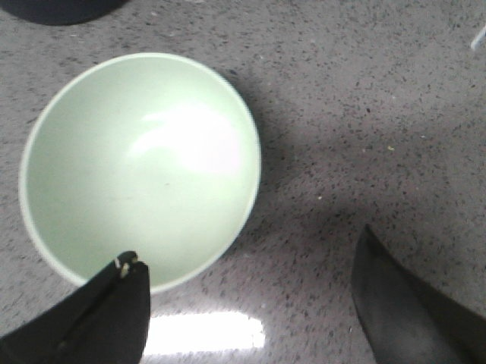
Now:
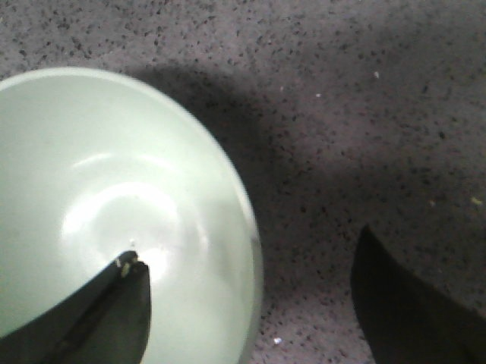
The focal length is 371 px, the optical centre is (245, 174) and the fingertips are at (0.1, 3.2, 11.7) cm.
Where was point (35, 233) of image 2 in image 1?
[98, 175]
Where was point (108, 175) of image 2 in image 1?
[156, 129]
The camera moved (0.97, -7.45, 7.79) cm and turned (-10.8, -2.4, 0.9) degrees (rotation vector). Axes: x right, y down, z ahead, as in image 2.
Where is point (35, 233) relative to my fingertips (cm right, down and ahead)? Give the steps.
In image 1: (98, 175)
Lens distortion: small
Corrected for the turn = (98, 175) rotated by (10.8, 2.4, -0.9) degrees = (113, 107)
Shift in y = 107 - 233 = -126 px
Pixels from centre = 107 - 174 = -67 px
Depth = (focal length × move down - pixels from centre × move ahead) / shift = (371 × (-7.45) - (-67) × 7.79) / (-126) = (-2763.95 - (-521.93)) / (-126) = -2242.02 / (-126) = 17.8 cm
Right of the camera = (x - centre x) × depth / focal length = (35 - 245) × 17.8 / 371 = -10.1 cm
Down from the camera = (y - centre y) × depth / focal length = (233 - 174) × 17.8 / 371 = 2.8 cm
From the fingertips = (right, down, depth) - fingertips = (-10.1, 2.8, 17.8) - (0.1, 3.2, 11.7) = (-10.2, -0.4, 6.1) cm
Between the fingers? no
